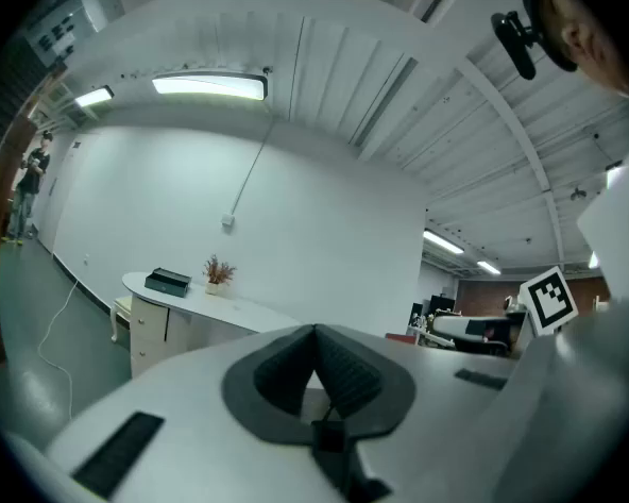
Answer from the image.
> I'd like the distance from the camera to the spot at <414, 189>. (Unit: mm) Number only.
1717
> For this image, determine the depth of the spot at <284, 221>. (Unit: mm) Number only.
1337
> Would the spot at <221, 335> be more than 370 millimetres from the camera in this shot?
Yes
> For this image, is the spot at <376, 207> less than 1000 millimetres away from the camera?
No
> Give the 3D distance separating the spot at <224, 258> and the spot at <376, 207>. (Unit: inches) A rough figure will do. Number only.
59
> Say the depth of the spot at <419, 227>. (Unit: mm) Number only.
1663
